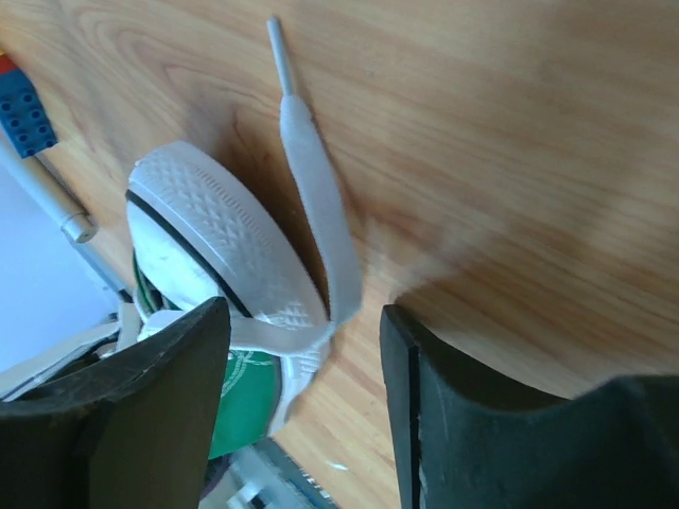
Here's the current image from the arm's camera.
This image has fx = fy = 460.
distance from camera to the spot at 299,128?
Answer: 12.1 centimetres
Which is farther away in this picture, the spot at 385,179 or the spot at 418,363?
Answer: The spot at 385,179
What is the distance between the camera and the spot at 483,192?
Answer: 9.7 centimetres
